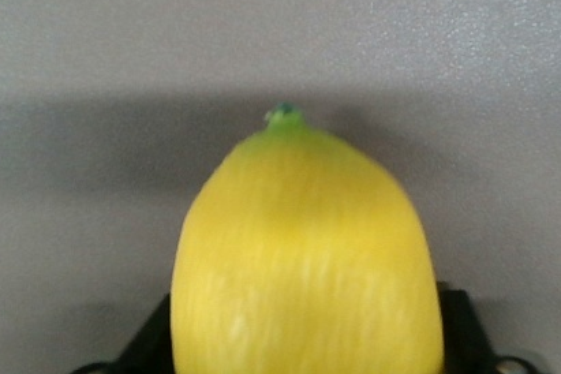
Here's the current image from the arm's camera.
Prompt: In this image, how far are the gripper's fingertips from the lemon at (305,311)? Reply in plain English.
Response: About 6.9 cm from the lemon at (305,311).

